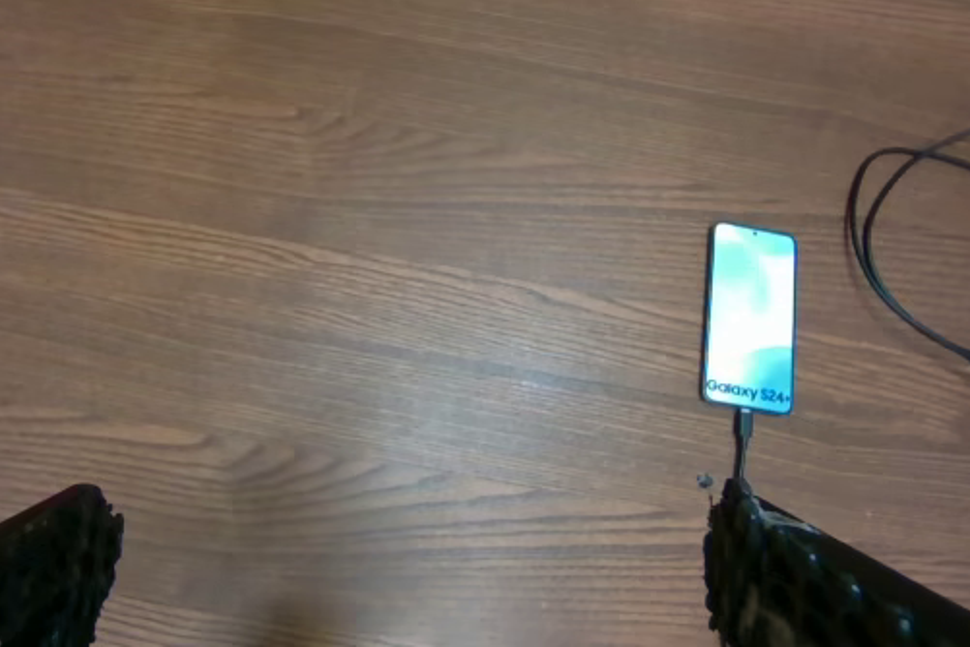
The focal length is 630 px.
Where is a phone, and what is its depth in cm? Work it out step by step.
Pixel: (752, 262)
Opposite edges: (748, 407), (751, 227)
Size in the image = √((751 - 748)² + (407 - 227)²) = 180 px
Physical size ≈ 15.7 cm
Distance from the camera = focal length · physical size / size in the image = 630 · 15.7 / 180 = 55.0 cm
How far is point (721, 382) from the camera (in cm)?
51.4
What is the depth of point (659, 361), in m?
0.52
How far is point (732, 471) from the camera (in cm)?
50.3
